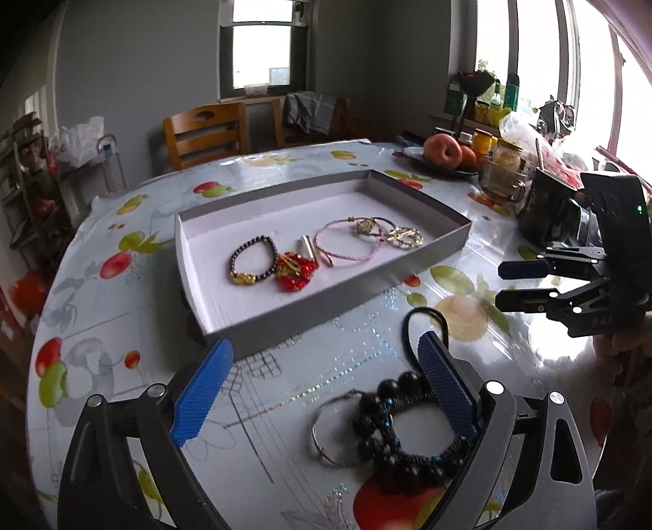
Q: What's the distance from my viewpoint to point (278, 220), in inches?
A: 12.1 in
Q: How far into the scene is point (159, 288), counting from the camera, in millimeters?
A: 210 mm
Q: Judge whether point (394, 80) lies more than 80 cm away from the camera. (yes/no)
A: yes
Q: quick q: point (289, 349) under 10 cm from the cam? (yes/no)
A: no
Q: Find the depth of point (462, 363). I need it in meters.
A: 0.083 m
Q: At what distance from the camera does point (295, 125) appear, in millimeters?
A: 1098 mm
